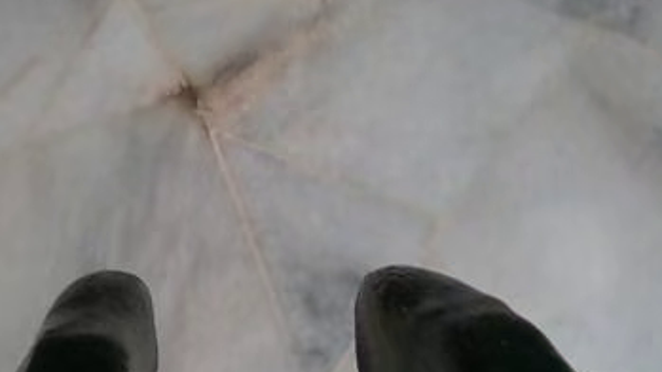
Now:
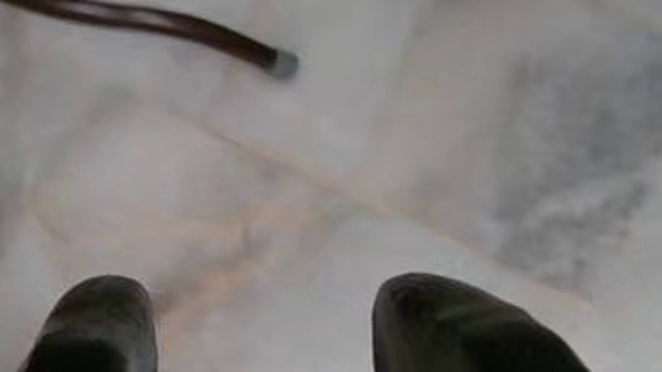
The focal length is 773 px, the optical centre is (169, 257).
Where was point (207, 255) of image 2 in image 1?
[289, 16]
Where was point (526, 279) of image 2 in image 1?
[585, 27]
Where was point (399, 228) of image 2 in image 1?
out of view
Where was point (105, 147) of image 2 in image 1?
out of view
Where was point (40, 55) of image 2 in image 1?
out of view
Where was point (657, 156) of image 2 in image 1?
out of view
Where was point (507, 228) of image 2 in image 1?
out of view
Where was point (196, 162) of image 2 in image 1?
out of view
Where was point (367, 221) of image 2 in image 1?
out of view
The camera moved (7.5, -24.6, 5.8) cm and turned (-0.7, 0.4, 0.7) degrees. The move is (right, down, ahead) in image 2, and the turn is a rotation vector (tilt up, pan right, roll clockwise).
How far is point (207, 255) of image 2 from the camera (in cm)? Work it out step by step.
In image 1: (289, 16)
Lens distortion: small
Corrected for the turn = (289, 16) rotated by (0.7, -0.4, -0.7) degrees = (281, 4)
Parallax in y = 4 - 255 = -251 px
Pixels from centre = 4 - 257 = -253 px
Depth = (focal length × move down - pixels from centre × move ahead) / parallax = (773 × (-24.6) - (-253) × 5.8) / (-251) = (-19015.8 - (-1467.4)) / (-251) = -17548.4 / (-251) = 69.9 cm
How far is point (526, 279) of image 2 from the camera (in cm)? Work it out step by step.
In image 1: (585, 27)
Lens distortion: small
Corrected for the turn = (585, 27) rotated by (0.7, -0.4, -0.7) degrees = (577, 13)
Parallax in y = 13 - 279 = -266 px
Pixels from centre = 13 - 257 = -244 px
Depth = (focal length × move down - pixels from centre × move ahead) / parallax = (773 × (-24.6) - (-244) × 5.8) / (-266) = (-19015.8 - (-1415.2)) / (-266) = -17600.6 / (-266) = 66.2 cm
